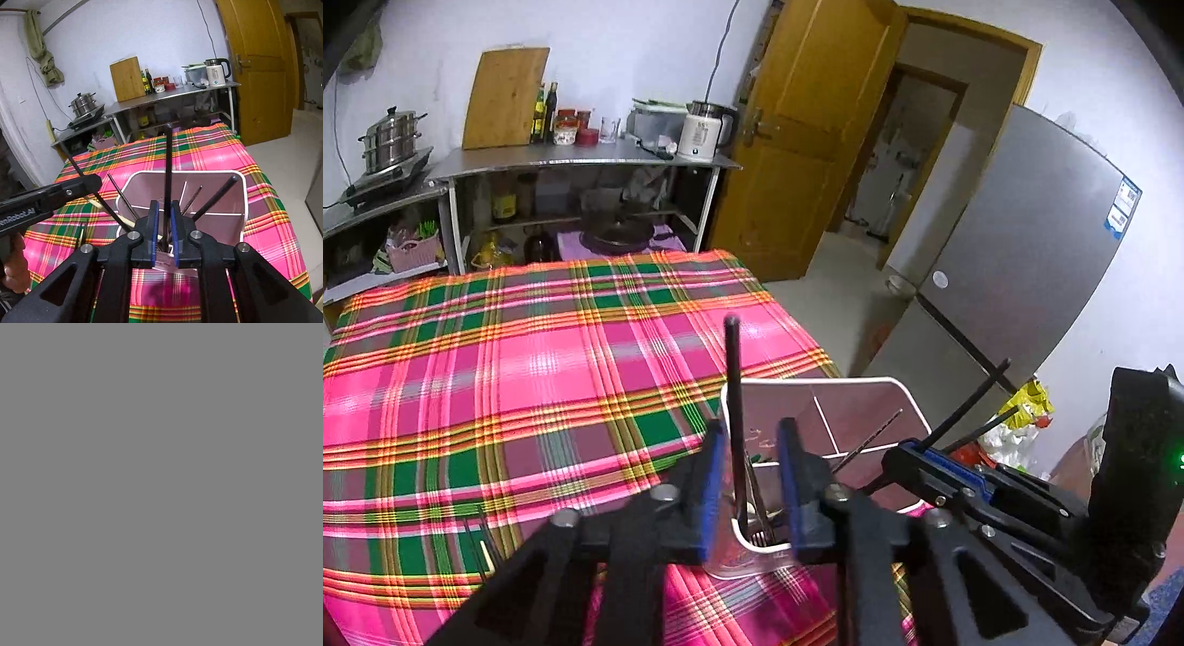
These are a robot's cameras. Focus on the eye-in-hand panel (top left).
**Question:** Could you check if point (245, 214) is closer to the camera than 0.08 m?
1) No
2) Yes
**Answer:** 1) No

**Question:** does the white divided utensil holder at (244, 189) sit closer to the lens than point (32, 170) does
1) Yes
2) No
**Answer:** 1) Yes

**Question:** Where along the depth axis is point (239, 233), counting from the camera?
1) 0.131 m
2) 0.234 m
**Answer:** 1) 0.131 m

**Question:** Could you estimate how far point (45, 121) is from the camera?
1) 1.146 m
2) 5.091 m
3) 10.731 m
4) 2.415 m
**Answer:** 1) 1.146 m

**Question:** Could you work out the distance between point (45, 121) and point (241, 188)?
1) 1.633 m
2) 1.166 m
3) 2.288 m
**Answer:** 1) 1.633 m

**Question:** Could you estimate how far point (101, 77) is from the camera?
1) 2.698 m
2) 1.921 m
3) 1.368 m
**Answer:** 3) 1.368 m

**Question:** What distance separates point (239, 54) from the camera?
1) 0.451 m
2) 2.018 m
3) 0.213 m
4) 0.954 m
**Answer:** 4) 0.954 m

**Question:** the camera and point (241, 188) less than 0.06 m apart?
1) No
2) Yes
**Answer:** 1) No

